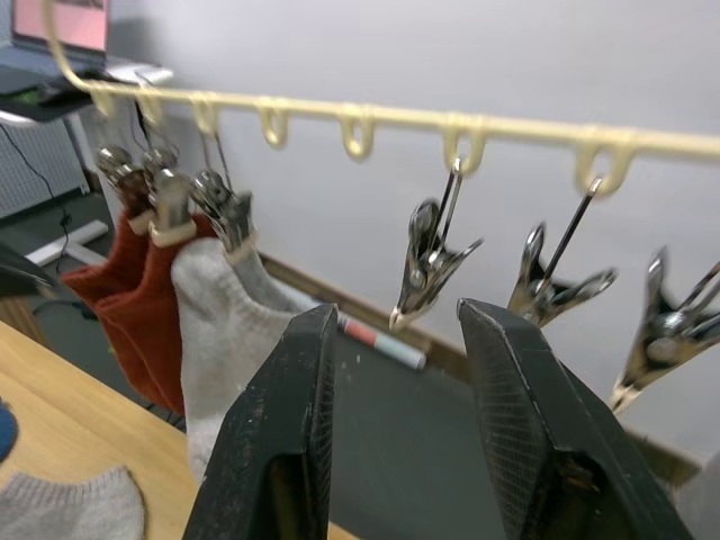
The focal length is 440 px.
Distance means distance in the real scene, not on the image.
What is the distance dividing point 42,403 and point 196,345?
21.0cm

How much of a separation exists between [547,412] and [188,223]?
20.6 centimetres

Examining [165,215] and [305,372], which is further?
[165,215]

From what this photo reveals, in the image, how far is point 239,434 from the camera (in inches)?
2.46

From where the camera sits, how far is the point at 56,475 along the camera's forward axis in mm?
306

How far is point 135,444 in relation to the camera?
12.97 inches

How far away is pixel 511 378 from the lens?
72mm

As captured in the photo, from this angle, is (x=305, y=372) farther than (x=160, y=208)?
No

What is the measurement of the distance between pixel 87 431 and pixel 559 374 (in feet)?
1.227

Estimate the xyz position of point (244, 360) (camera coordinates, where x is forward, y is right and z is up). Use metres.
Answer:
(0.244, -0.062, -0.051)

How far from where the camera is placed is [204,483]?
0.059 metres

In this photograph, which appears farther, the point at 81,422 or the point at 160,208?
the point at 81,422

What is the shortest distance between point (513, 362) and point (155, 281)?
0.216m

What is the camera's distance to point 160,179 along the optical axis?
0.690ft

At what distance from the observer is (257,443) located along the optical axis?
0.060 meters

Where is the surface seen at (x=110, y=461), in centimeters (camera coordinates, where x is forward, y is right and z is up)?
(31.7, -17.7, -13.9)

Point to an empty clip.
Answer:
(426,263)

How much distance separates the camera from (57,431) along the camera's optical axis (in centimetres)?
33.4
